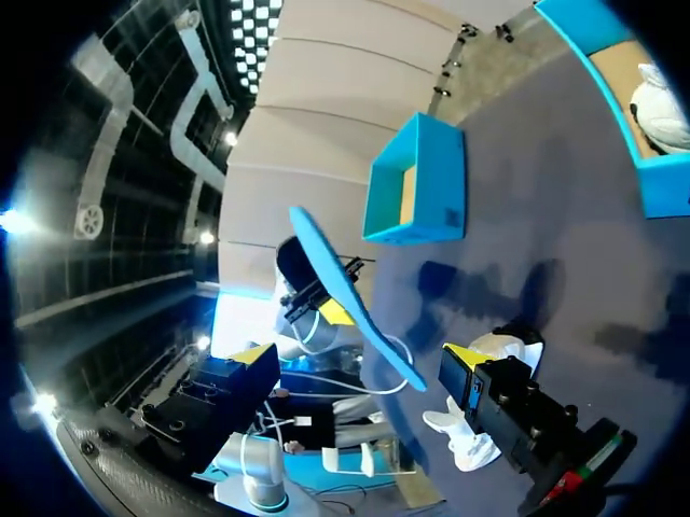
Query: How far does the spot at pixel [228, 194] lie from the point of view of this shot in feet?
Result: 5.5
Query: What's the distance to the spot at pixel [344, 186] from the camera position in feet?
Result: 6.0
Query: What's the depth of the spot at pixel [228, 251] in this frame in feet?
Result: 6.0
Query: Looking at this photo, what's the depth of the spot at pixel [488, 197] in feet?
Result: 1.3
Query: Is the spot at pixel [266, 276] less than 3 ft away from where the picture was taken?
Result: no
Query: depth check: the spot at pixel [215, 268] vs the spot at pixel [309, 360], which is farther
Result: spot at pixel [215, 268]
